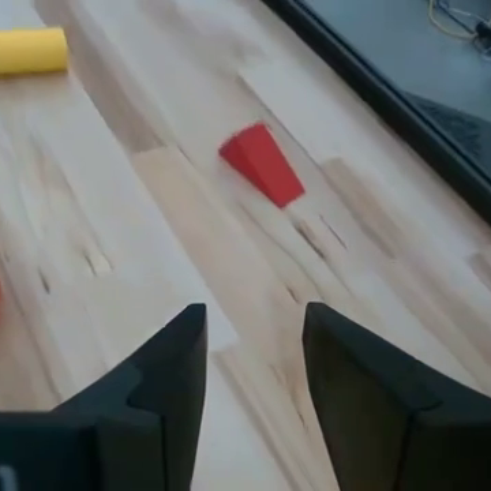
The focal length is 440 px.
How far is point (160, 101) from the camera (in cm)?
34.2
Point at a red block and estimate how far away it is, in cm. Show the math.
Location: (253, 154)
Opposite edges: (238, 132), (285, 204)
Span in pixels = sqrt((285 - 238)**2 + (204 - 132)**2) = 86 px
Real span ~ 5.9 cm
Distance from the camera = focal length * real span / span in pixels = 440 * 5.9 / 86 = 30.2 cm
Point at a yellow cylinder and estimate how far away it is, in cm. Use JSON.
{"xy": [22, 49], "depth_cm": 31.2}
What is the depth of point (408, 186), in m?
0.342
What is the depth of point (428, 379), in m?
0.067
